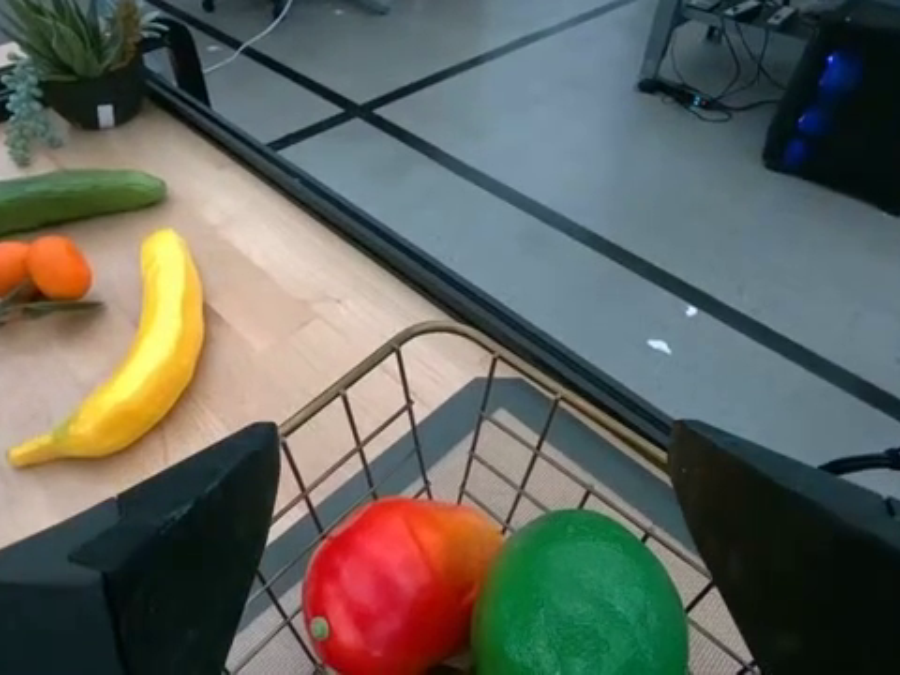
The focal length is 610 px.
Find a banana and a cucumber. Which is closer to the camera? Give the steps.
Banana: at (132, 402), depth ≈ 32.9 cm
Cucumber: at (6, 207), depth ≈ 44.7 cm
Depths: 32.9 < 44.7
Answer: banana
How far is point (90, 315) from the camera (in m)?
0.410
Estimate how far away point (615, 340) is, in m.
1.536
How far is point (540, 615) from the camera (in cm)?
17.4
